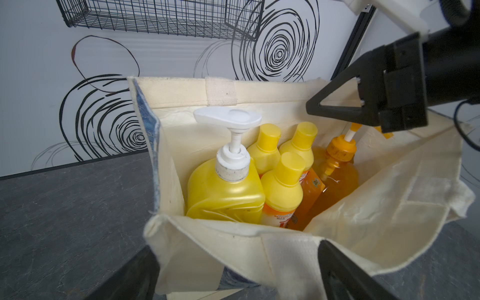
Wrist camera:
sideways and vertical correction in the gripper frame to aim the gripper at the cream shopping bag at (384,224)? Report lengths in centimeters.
right 13.2 cm, then down 3.5 cm

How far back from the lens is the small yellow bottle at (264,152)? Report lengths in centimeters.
22.5 cm

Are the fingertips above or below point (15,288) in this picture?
above

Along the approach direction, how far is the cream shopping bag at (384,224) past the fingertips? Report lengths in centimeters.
4.5 cm

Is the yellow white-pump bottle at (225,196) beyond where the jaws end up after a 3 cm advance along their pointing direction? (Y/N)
Y

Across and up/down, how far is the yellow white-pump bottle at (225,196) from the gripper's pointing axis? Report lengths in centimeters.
left 1.3 cm, then down 2.5 cm

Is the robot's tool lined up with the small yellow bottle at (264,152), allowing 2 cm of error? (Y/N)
N

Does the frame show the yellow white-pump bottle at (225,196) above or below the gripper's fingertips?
above

